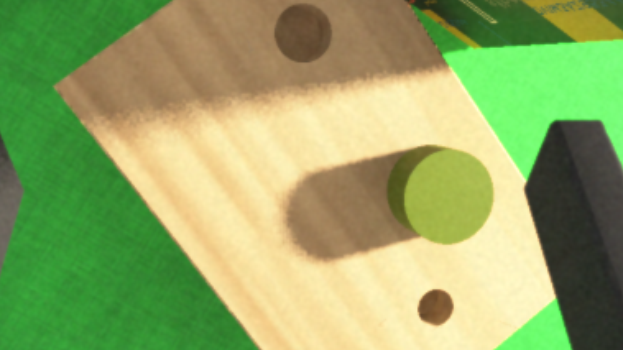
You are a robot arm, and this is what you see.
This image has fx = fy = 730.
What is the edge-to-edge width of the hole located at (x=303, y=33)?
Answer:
About 1.1 cm
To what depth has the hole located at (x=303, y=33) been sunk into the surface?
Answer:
About 0.9 cm
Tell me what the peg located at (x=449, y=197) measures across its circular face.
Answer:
About 1.8 cm
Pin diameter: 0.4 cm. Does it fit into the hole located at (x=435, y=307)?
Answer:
Yes
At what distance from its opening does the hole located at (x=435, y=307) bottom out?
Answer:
About 0.8 cm
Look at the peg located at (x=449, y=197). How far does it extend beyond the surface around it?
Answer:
About 0.9 cm
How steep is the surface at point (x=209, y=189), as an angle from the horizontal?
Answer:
About 0 deg
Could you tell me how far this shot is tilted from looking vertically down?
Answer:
About 17 deg
